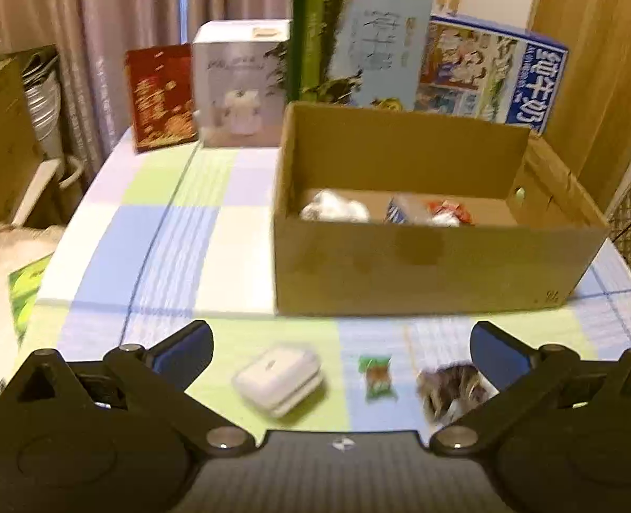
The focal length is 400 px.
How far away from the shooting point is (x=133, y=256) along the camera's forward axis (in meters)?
0.44

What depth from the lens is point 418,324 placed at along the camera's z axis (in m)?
0.40

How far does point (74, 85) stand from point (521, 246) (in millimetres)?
1638

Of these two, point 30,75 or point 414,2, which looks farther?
point 30,75

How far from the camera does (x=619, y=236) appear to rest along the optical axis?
2.748 ft

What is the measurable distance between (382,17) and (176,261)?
426mm

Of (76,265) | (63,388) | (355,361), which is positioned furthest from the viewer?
(76,265)

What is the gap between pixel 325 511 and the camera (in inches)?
1.85

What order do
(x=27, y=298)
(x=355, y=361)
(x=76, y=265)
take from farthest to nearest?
1. (x=27, y=298)
2. (x=76, y=265)
3. (x=355, y=361)

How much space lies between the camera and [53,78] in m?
1.13

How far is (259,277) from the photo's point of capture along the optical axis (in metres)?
0.44

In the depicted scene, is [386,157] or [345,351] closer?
[345,351]

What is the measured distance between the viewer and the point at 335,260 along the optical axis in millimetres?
339

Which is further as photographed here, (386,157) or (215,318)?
(386,157)

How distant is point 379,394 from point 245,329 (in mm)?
145

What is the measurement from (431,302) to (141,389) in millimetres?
349

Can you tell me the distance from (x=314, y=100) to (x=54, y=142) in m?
1.26

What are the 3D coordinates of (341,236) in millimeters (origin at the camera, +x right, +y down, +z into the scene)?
(21, -16, 318)

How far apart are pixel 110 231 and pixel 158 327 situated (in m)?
0.17

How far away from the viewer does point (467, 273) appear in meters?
0.35

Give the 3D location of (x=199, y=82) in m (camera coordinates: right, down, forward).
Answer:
(-0.176, -0.254, 0.525)

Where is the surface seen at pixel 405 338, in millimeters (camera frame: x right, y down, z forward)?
(91, 85, 389)

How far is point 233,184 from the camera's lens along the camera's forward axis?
549mm
